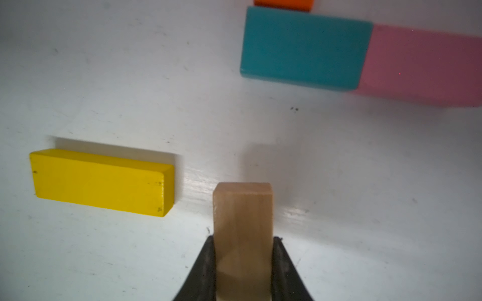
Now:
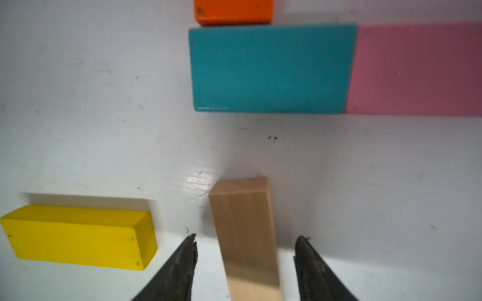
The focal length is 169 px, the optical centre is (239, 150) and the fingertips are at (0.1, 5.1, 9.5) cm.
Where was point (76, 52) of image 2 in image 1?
[137, 13]
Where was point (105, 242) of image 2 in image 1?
[132, 186]
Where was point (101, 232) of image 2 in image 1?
[129, 176]
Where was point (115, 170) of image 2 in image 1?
[150, 123]
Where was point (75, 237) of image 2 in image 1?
[103, 179]
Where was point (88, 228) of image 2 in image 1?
[118, 171]
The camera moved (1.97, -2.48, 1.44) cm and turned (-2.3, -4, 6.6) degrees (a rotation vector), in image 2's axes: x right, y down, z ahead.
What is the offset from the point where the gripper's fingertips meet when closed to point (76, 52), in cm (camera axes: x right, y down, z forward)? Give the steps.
Match in image 1: (137, 13)
Lens distortion: small
With the camera's turn undone = (137, 13) rotated by (2.3, 4, -6.6) degrees = (135, 20)
Disparity in x = 135 − 76 = 59 px
Pixels from centre = 135 − 239 = -104 px
Depth = (focal length × move right − pixels from centre × move ahead) ÷ disparity = (169 × 1.97 − (-104) × 1.44) ÷ 59 = (332.93 − (-149.76)) ÷ 59 = 482.69 ÷ 59 = 8.2 cm
Right of the camera ≈ -8.0 cm
Down from the camera ≈ -4.5 cm
Offset = (right, down, depth) − fingertips = (-8.0, -4.5, 8.2) − (0.1, 5.1, 9.5) = (-8.1, -9.6, -1.3) cm
Would closing now pinch that exact spot? no
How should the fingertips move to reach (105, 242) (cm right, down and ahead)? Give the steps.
Match in image 1: (132, 186)
Lens distortion: small
With the camera's turn undone = (132, 186) rotated by (2.3, 4, -6.6) degrees = (153, 189)
Disparity in y = 189 − 242 = -53 px
Pixels from centre = 189 − 150 = 39 px
Depth = (focal length × move down − pixels from centre × move ahead) ÷ disparity = (169 × (-2.48) − 39 × 1.44) ÷ (-53) = (-419.12 − 56.16) ÷ (-53) = -475.28 ÷ (-53) = 9.0 cm
Right of the camera ≈ -7.2 cm
Down from the camera ≈ 4.6 cm
Offset = (right, down, depth) − fingertips = (-7.2, 4.6, 9.0) − (0.1, 5.1, 9.5) = (-7.3, -0.5, -0.5) cm
Would closing now pinch that exact spot? no
